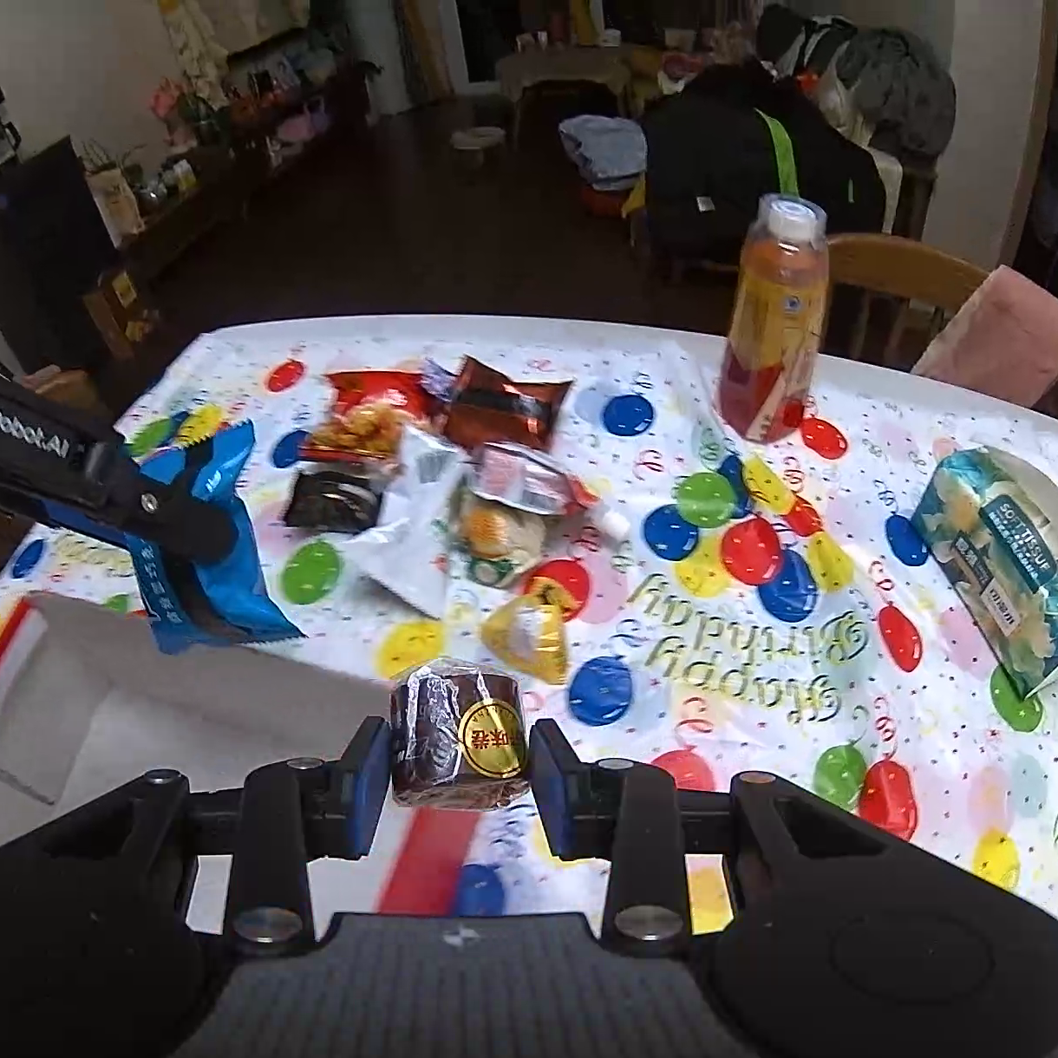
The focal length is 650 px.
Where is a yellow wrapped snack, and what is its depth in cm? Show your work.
Location: (531, 628)
Edges: (489, 614), (568, 653)
Size in pixels = √((568 − 489)² + (653 − 614)²) = 88 px
Physical size ≈ 5.2 cm
Depth = focal length × physical size / size in pixels = 650 × 5.2 / 88 = 38.4 cm
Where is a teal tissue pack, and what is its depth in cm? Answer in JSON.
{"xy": [1012, 555], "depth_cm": 29.1}
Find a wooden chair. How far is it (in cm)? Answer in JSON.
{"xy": [899, 287], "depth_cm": 63.0}
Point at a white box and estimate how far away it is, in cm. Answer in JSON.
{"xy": [118, 694], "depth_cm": 40.9}
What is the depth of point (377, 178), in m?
2.86
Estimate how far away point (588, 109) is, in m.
2.62
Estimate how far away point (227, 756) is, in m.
0.37
